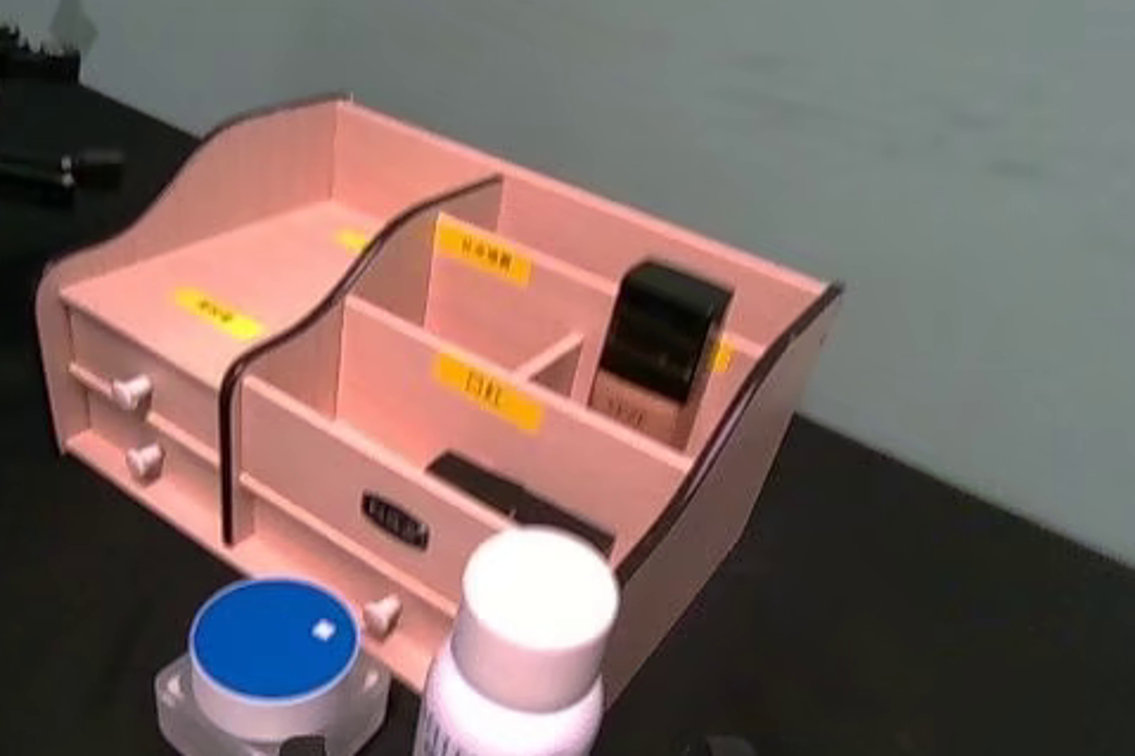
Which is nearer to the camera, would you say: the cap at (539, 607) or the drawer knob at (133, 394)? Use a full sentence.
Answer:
Of the drawer knob at (133, 394) and the cap at (539, 607), the one nearer the lens is the cap.
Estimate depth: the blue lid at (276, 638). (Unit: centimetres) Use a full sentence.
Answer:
The distance between the lens and the blue lid at (276, 638) is 29.9 cm.
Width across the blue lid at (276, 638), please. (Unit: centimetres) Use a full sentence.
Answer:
For the blue lid at (276, 638), the width is 5.3 cm.
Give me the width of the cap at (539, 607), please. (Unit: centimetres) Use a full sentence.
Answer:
The width of the cap at (539, 607) is 3.2 cm.
